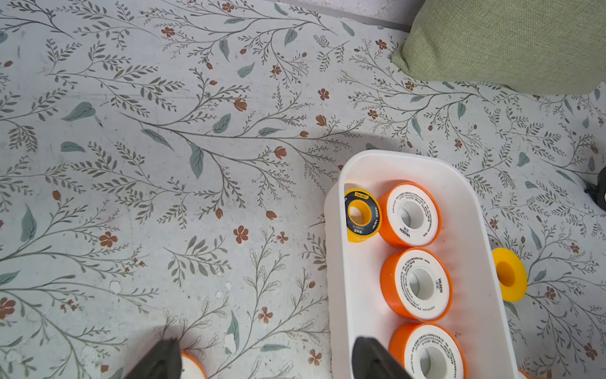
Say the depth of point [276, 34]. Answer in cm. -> Somewhere near 38.3 centimeters.
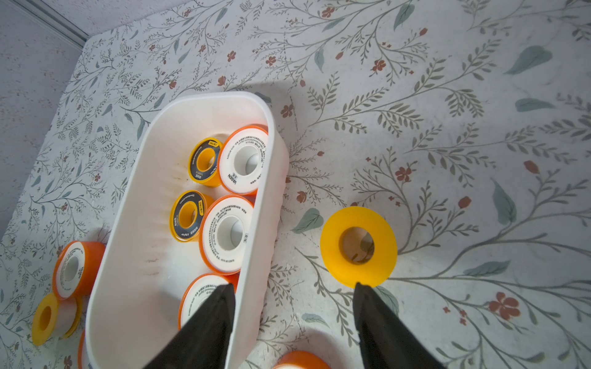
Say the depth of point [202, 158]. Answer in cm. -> Somewhere near 25.8 centimeters.
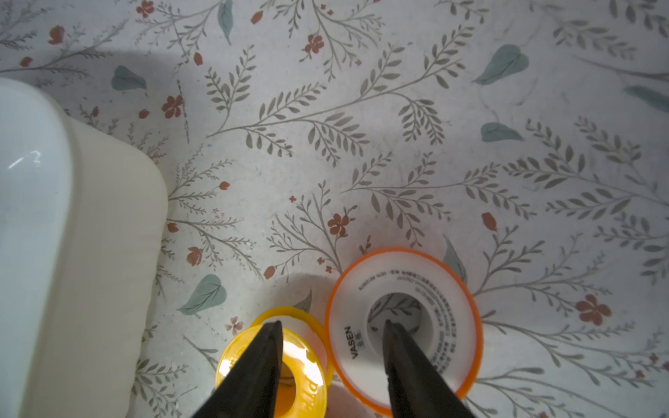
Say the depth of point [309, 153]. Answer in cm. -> Somewhere near 15.1 centimeters.
